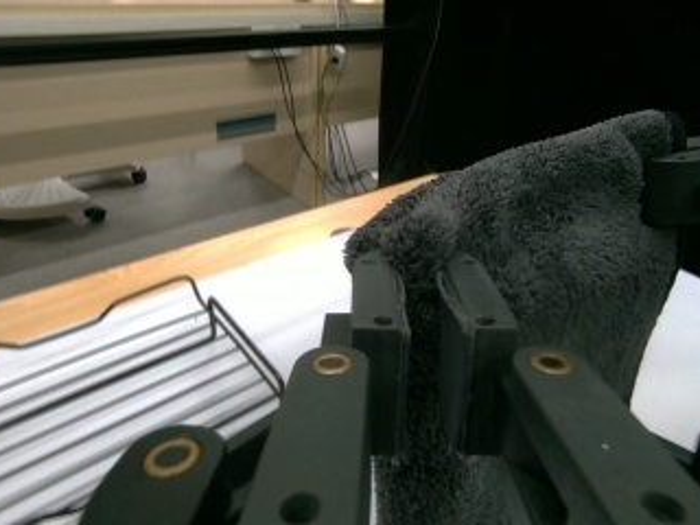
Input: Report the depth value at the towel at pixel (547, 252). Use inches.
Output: 5.6 in
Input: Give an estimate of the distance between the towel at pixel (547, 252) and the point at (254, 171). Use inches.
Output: 83.3 in
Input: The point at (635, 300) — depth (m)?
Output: 0.160 m
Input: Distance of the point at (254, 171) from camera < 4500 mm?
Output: yes
